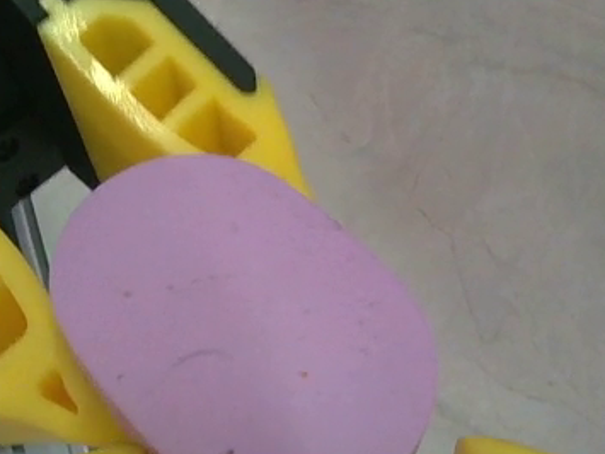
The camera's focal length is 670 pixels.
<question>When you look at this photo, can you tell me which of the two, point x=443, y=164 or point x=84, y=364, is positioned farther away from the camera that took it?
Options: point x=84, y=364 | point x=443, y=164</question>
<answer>point x=443, y=164</answer>
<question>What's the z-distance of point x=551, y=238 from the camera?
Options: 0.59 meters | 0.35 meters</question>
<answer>0.35 meters</answer>
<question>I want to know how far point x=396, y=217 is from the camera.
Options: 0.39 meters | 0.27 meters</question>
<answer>0.39 meters</answer>
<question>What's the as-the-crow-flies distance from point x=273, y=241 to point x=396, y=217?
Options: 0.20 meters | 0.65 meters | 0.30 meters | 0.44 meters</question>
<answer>0.30 meters</answer>
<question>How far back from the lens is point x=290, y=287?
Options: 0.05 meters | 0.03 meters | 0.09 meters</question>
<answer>0.09 meters</answer>
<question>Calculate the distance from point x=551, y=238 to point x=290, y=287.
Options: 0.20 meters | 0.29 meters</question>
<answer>0.29 meters</answer>
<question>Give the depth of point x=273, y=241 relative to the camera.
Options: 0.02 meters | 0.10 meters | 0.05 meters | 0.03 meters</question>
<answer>0.10 meters</answer>
